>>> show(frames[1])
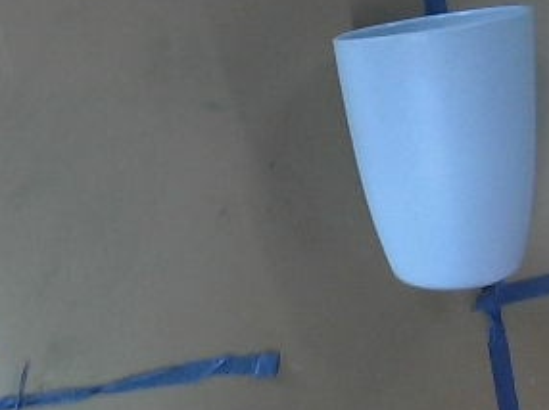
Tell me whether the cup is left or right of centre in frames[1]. right
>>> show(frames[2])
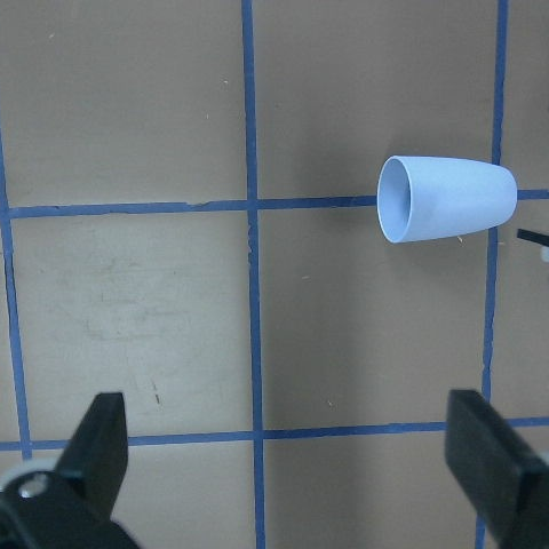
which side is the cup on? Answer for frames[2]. right
